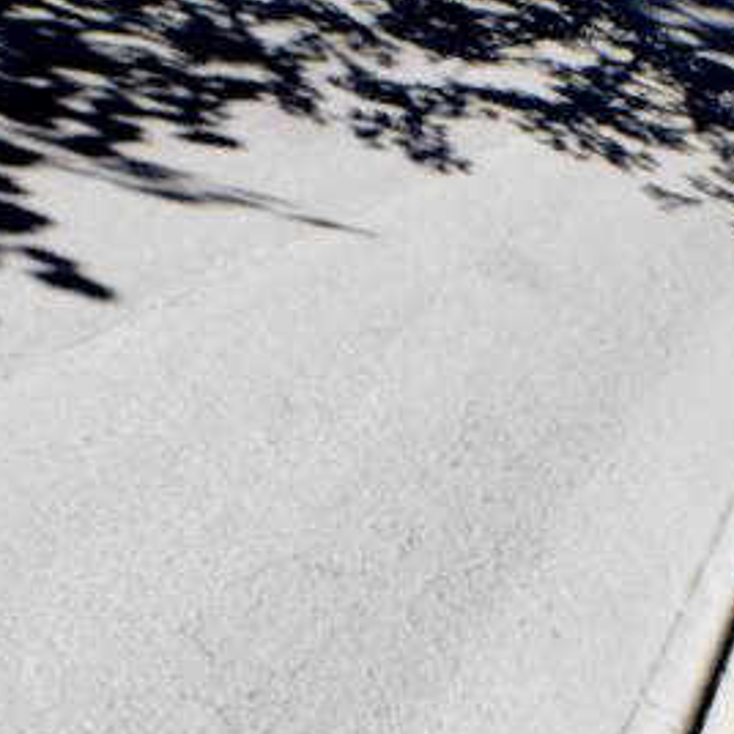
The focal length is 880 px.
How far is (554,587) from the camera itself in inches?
209

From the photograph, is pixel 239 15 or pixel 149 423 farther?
pixel 239 15

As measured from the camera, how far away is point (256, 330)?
6368mm

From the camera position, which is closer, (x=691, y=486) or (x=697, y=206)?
(x=691, y=486)

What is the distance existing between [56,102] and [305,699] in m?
5.89

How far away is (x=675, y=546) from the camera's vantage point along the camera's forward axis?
19.7 ft

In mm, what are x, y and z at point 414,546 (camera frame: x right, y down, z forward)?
(295, 1112, 5220)

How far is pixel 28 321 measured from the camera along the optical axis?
5696 millimetres

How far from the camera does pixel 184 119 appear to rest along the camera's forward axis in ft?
27.8

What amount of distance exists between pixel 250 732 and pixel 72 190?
4613 millimetres

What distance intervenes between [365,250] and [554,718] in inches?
173

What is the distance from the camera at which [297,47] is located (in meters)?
10.7

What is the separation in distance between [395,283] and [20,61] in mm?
3981

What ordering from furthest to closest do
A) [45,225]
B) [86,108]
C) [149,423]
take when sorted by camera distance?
[86,108] → [45,225] → [149,423]

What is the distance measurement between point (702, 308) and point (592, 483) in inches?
139

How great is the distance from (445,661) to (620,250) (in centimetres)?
591

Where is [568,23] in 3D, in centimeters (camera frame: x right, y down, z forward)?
(335, -555, 1539)

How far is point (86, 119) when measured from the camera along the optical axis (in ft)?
25.9

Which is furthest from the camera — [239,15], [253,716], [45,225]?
[239,15]

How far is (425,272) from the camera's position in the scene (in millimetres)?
7740

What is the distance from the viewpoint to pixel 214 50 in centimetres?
988

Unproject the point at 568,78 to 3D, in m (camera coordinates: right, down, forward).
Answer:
(2.89, -4.02, 13.17)

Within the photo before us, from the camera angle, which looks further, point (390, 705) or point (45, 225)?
point (45, 225)
